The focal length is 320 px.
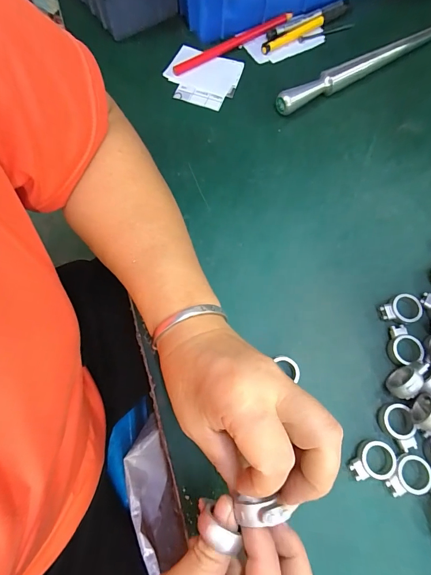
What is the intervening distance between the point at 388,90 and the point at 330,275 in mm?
244

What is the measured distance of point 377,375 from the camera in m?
0.27

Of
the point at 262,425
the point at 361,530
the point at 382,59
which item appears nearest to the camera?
the point at 262,425

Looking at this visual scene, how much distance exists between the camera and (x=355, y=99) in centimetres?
36.0

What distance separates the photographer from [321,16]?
0.39 m

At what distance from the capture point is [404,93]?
36.0cm

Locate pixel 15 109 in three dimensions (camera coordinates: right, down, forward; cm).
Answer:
(-10.4, -9.3, 16.6)

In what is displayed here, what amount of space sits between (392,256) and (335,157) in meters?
0.12

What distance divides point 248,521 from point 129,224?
194 mm

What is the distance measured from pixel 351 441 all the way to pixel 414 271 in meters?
0.16

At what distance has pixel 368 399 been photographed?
26.0cm

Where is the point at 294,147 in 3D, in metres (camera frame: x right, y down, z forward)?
(0.084, -0.148, 0.338)

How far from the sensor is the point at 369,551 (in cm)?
22.6

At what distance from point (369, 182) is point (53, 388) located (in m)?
0.34

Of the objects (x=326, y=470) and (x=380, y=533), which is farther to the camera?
(x=380, y=533)

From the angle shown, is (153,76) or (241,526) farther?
(153,76)

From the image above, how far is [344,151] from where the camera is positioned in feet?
1.10

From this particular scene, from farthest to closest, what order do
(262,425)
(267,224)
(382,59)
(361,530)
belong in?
(382,59), (267,224), (361,530), (262,425)

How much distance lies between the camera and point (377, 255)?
0.975 feet

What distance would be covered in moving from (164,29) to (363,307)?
0.40 meters

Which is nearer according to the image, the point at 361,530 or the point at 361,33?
the point at 361,530

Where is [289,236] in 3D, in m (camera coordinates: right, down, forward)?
(0.070, -0.048, 0.303)

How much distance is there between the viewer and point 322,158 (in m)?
0.34
